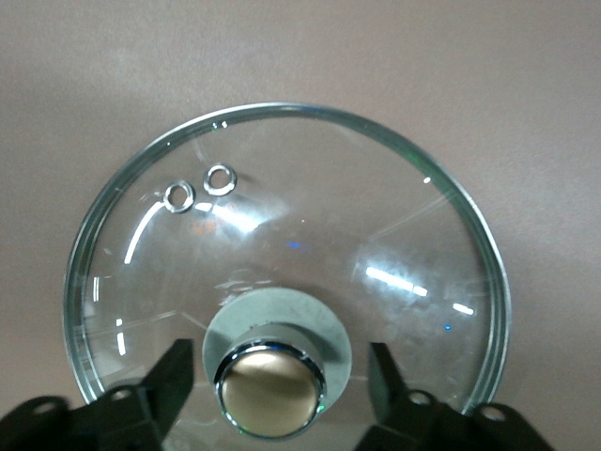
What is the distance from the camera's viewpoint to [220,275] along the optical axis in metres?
0.201

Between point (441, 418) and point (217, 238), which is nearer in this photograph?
point (441, 418)

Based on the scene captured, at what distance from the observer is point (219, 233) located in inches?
7.74

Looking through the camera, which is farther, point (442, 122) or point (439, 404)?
point (442, 122)

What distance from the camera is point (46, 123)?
18.9 cm

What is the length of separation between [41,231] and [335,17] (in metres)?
0.193

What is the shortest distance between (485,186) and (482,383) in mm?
113

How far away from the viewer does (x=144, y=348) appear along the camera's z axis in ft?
0.687

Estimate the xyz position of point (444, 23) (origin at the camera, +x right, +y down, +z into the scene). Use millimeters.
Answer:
(69, -101, 177)

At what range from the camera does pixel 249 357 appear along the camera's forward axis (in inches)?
5.75

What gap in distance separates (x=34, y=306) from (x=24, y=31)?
0.146 m

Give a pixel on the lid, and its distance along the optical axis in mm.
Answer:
[282, 225], 196 mm

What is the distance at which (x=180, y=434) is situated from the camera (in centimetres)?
21.9

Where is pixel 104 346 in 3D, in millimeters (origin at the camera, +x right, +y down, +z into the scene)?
(-115, 68, 209)

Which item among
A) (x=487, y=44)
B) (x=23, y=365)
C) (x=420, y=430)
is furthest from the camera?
(x=23, y=365)

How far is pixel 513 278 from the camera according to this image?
0.199 m

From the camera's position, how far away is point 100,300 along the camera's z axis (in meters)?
0.204

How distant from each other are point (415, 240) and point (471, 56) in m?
0.096

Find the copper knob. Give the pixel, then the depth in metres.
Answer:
(270, 394), 0.146 metres
